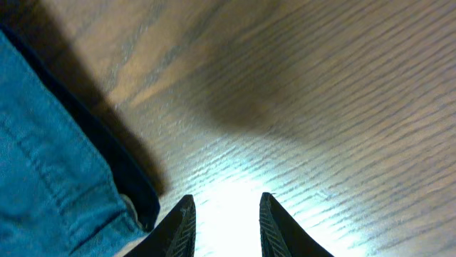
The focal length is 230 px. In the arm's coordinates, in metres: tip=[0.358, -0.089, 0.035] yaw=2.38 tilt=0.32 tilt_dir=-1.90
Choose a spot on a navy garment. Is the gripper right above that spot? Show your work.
Navy garment: pixel (65, 217)
Going straight down, the gripper lands at: (236, 173)
Error right in the image ≈ -0.100 m
Error up in the image ≈ -0.025 m
Image right, in the arm's axes = (cos(yaw), sin(yaw)) = (cos(2.38), sin(2.38)) = (-0.724, 0.690)
Image up, in the arm's axes = (-sin(yaw), cos(yaw)) = (-0.690, -0.724)
Move = error right * image right + error up * image up = -0.100 * (-0.724, 0.690) + (-0.025) * (-0.690, -0.724) = (0.090, -0.051) m
Target = tip + move = (0.358, -0.089) + (0.090, -0.051) = (0.448, -0.140) m
Distance to move = sqrt(0.090^2 + (-0.051)^2) = 0.103 m
Lined up (within 0.02 m)? 0.103 >= 0.02, so no
